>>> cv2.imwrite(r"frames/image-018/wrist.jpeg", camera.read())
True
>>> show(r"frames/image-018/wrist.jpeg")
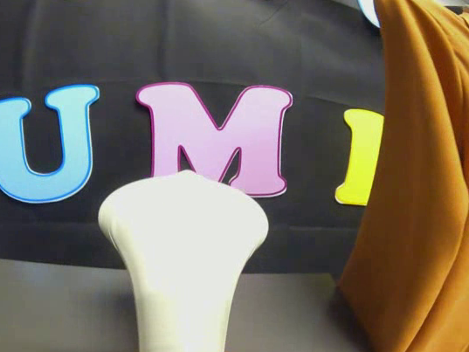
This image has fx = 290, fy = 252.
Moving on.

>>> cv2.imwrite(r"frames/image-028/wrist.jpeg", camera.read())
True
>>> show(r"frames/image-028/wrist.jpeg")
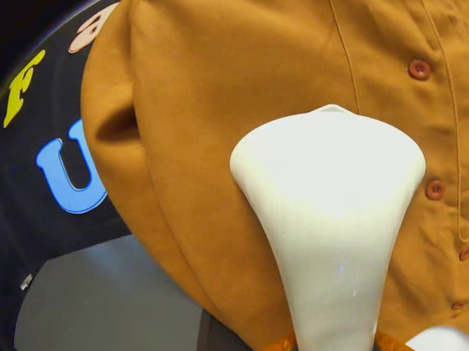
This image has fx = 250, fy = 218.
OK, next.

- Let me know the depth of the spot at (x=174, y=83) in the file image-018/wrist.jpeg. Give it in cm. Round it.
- Roughly 62 centimetres.
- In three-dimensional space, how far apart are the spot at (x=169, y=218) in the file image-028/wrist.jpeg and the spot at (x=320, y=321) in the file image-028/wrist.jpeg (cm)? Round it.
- Roughly 12 centimetres.
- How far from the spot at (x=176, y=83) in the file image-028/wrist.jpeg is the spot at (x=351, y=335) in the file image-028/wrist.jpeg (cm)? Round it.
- Roughly 19 centimetres.
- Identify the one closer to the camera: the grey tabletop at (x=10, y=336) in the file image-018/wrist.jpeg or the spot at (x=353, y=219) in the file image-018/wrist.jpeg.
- The grey tabletop at (x=10, y=336) in the file image-018/wrist.jpeg.
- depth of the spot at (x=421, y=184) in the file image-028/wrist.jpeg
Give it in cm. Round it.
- Roughly 14 centimetres.
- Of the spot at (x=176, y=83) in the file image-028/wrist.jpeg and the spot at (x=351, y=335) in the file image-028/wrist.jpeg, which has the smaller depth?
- The spot at (x=351, y=335) in the file image-028/wrist.jpeg.
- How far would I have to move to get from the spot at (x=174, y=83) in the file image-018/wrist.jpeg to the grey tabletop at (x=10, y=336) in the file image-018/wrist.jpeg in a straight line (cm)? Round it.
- Roughly 62 centimetres.
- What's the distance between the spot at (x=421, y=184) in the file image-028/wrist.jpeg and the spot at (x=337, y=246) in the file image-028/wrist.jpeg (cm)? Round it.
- Roughly 10 centimetres.
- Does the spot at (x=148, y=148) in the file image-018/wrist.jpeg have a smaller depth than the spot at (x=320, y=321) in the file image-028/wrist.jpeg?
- No.
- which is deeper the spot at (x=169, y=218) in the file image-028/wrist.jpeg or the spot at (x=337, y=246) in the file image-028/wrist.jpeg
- The spot at (x=169, y=218) in the file image-028/wrist.jpeg.
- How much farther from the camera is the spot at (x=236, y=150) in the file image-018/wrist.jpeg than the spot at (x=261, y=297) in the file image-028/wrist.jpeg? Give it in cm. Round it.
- 51 centimetres.
